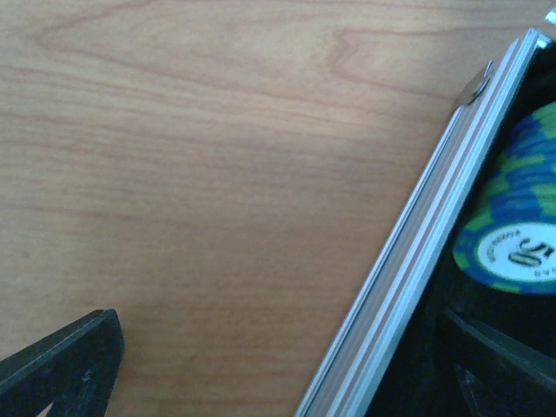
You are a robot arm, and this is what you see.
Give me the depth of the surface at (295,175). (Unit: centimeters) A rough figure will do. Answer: Roughly 12 centimeters.
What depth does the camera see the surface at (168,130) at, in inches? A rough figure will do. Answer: It's 5 inches away.
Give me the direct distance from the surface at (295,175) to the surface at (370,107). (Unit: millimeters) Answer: They're about 42 millimeters apart.
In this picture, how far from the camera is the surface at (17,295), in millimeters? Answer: It's roughly 98 millimeters from the lens.
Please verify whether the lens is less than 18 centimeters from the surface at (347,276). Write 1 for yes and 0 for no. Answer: 1
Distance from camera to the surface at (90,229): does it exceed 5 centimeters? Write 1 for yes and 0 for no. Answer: 1
